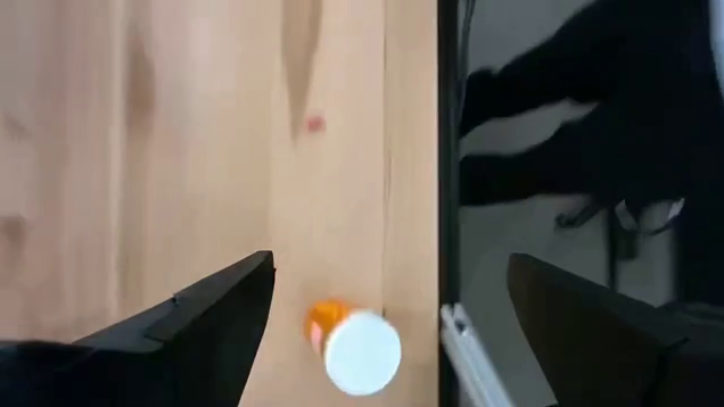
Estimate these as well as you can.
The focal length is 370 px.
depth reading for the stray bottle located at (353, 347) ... 9 in
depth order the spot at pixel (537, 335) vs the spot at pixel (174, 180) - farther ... the spot at pixel (174, 180)
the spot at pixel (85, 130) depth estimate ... 9 in
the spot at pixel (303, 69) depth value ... 11 in
